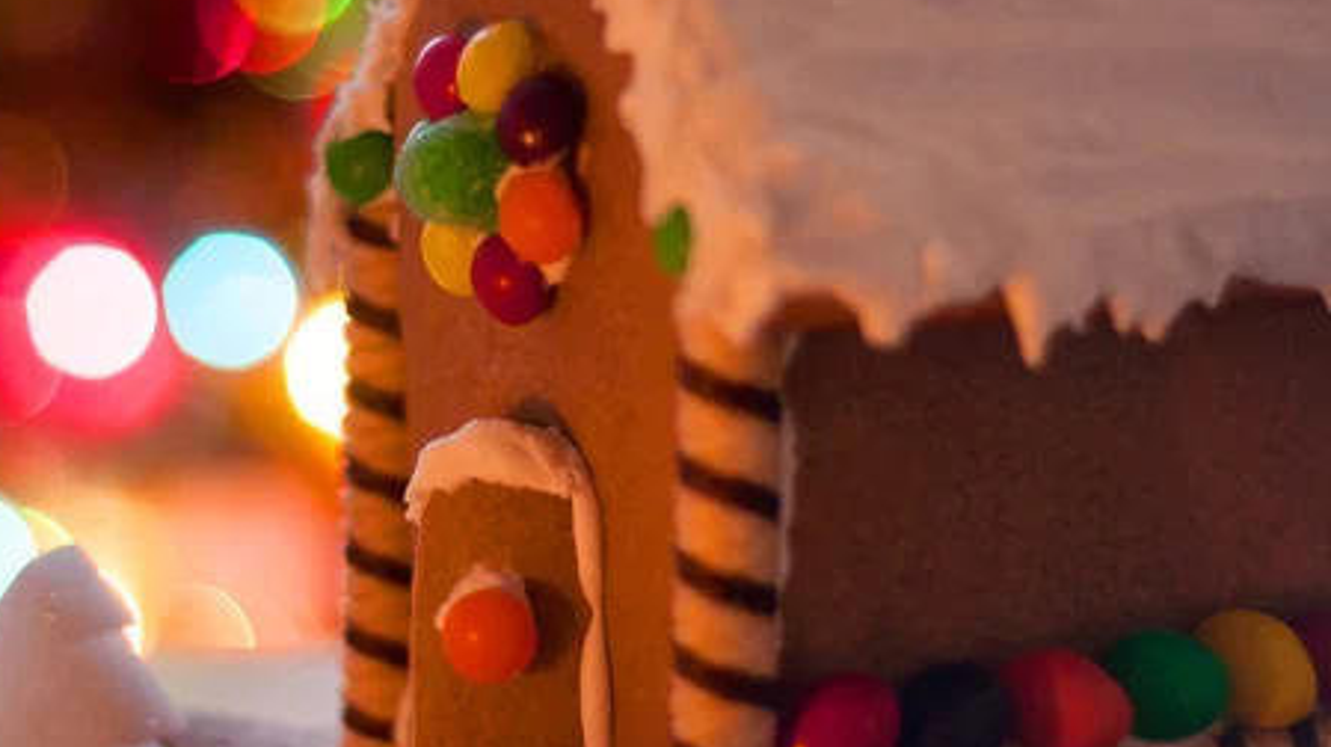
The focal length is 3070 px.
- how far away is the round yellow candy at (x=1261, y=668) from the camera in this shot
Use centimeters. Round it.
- 36 cm
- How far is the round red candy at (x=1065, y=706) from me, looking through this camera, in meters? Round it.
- 0.34 m
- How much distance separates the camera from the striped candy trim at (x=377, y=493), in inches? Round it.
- 16 in
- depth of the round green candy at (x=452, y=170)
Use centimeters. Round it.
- 35 cm
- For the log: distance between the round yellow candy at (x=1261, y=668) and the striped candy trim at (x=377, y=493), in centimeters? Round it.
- 11 cm
